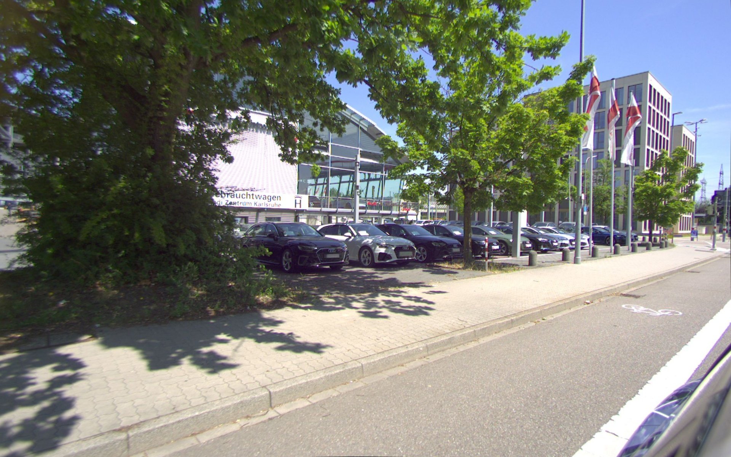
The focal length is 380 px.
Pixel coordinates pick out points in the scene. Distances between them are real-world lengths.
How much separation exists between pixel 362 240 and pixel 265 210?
53.1ft

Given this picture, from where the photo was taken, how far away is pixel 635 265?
1315 cm

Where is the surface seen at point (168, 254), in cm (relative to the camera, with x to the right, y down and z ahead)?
(-307, 47, 606)

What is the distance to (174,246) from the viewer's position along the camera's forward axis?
570cm

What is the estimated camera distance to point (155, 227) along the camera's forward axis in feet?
17.0

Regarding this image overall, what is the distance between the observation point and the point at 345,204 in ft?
116

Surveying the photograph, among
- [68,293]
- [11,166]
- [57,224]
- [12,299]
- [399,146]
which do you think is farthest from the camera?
[399,146]

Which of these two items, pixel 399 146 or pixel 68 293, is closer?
pixel 68 293

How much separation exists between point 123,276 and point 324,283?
370 cm

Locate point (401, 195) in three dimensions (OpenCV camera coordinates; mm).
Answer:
(1352, -917, 12459)

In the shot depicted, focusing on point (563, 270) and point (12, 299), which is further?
point (563, 270)

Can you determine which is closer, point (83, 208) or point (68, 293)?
point (68, 293)

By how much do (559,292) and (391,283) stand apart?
3.40 meters

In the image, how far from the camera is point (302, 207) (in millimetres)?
27353

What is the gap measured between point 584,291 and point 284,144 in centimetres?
846

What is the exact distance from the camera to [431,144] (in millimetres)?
8601

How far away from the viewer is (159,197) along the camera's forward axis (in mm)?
5687

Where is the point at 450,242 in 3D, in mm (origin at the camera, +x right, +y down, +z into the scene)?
(3245, 618, 13609)

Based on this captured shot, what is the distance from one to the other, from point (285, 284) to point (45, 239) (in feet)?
12.9

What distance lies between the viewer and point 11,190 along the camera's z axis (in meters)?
5.81

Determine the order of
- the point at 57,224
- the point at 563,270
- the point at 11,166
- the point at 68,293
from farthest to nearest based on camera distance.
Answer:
1. the point at 563,270
2. the point at 11,166
3. the point at 57,224
4. the point at 68,293

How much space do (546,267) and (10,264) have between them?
1237cm

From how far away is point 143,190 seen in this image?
562 centimetres
